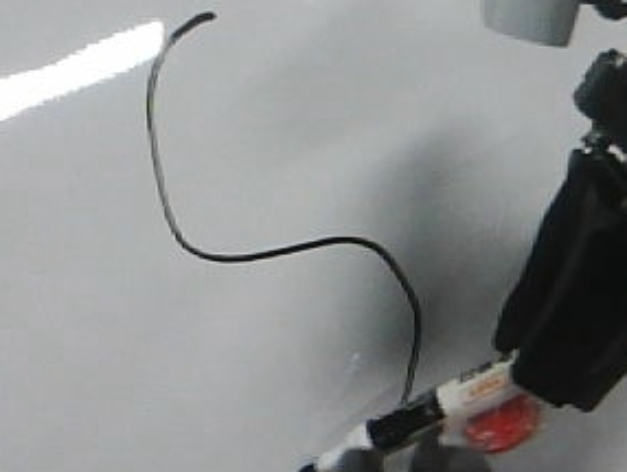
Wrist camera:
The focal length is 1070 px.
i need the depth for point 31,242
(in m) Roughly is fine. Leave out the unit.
0.35
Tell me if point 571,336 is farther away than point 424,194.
No.
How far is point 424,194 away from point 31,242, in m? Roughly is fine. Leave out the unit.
0.14
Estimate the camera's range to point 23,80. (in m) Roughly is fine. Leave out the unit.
0.35
